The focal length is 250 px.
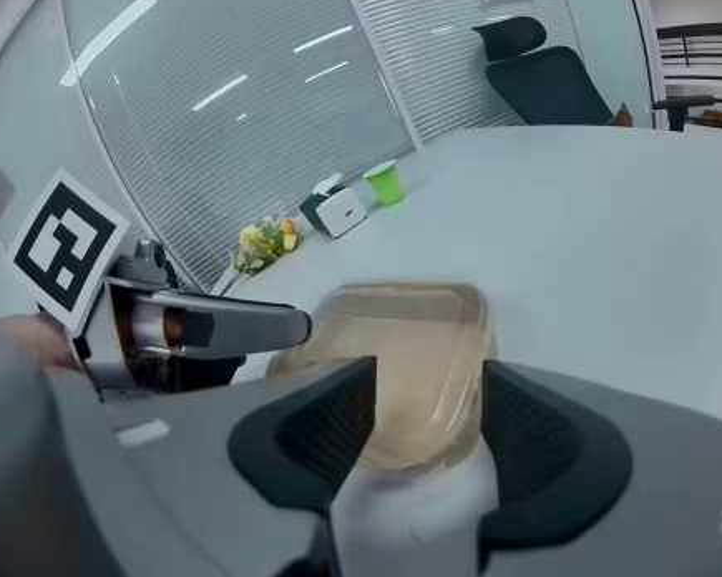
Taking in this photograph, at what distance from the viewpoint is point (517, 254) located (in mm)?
204

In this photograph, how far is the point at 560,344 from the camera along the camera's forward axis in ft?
0.424

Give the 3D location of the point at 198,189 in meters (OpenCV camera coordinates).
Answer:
(-0.624, -0.334, 0.861)

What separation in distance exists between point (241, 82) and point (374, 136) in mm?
514

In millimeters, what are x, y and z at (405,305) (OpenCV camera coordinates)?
(35, 14, 197)

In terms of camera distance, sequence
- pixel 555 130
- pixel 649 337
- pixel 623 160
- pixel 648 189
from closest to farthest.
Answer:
pixel 649 337
pixel 648 189
pixel 623 160
pixel 555 130

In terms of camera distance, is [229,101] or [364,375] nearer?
[364,375]

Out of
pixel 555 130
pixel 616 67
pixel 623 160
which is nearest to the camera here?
pixel 623 160

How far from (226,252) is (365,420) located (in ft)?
3.448

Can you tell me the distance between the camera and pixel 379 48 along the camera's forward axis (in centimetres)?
63.9

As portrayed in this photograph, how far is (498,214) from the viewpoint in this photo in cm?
26.5

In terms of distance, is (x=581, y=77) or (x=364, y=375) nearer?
(x=364, y=375)

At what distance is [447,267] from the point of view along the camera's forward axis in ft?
0.824

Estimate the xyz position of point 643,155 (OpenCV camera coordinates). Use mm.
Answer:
(365, -165, 165)

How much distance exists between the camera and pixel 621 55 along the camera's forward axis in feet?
1.835

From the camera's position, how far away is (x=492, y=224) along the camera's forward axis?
258mm

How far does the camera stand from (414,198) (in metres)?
0.451

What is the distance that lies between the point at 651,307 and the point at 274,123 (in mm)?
1022

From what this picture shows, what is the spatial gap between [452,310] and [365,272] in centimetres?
18.2

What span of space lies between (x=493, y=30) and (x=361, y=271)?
100.4cm

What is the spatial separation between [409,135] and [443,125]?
0.504 feet

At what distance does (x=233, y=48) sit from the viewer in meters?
0.615

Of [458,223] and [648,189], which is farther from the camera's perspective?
[458,223]
